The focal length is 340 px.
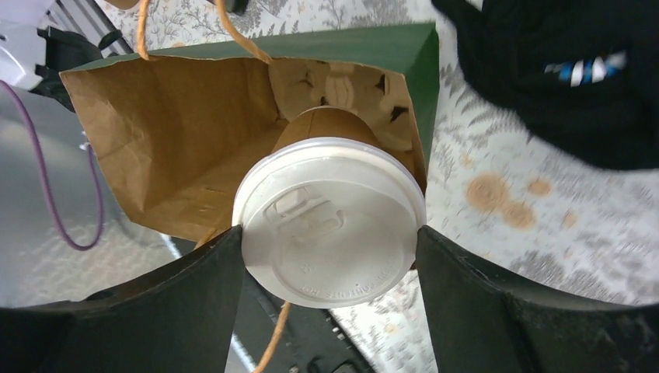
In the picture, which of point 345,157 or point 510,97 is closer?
point 345,157

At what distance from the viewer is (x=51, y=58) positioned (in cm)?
40.1

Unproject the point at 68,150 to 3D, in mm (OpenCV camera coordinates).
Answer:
(-453, -69, 570)

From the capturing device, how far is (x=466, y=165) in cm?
39.7

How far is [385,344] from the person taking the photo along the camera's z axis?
39.8 cm

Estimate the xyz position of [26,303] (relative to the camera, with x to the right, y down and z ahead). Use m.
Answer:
(-0.513, 0.189, 0.557)

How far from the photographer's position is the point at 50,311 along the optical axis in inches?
1.84

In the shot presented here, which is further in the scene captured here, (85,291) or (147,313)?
(85,291)

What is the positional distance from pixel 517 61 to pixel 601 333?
349 millimetres

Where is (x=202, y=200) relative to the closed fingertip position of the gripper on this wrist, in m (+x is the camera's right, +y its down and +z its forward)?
(-0.105, -0.010, 0.124)

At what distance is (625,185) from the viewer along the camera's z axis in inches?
13.83

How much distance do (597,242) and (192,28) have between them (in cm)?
62.3

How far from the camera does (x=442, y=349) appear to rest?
0.362 ft

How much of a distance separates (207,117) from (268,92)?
12.3 cm

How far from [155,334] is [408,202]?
0.320 ft

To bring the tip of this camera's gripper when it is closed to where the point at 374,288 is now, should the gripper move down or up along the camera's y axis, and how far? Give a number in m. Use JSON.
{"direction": "down", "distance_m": 0.026}

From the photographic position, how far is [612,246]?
348mm

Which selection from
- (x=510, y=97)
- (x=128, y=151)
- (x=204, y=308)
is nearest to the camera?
(x=204, y=308)

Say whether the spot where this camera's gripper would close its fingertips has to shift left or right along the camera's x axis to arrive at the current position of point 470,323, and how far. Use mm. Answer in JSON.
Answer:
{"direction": "right", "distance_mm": 37}

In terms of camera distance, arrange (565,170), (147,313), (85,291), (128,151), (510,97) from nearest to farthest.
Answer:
(147,313) < (128,151) < (510,97) < (565,170) < (85,291)

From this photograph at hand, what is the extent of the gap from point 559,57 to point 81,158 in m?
0.684

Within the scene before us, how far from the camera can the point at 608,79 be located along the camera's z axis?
11.30 inches

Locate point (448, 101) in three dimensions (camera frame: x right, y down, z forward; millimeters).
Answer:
(142, -109, 412)

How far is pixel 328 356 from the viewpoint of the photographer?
413 mm

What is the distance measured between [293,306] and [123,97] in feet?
1.032

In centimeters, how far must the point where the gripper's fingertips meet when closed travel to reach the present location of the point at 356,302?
3.6

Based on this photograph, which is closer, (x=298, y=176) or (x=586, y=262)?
(x=298, y=176)
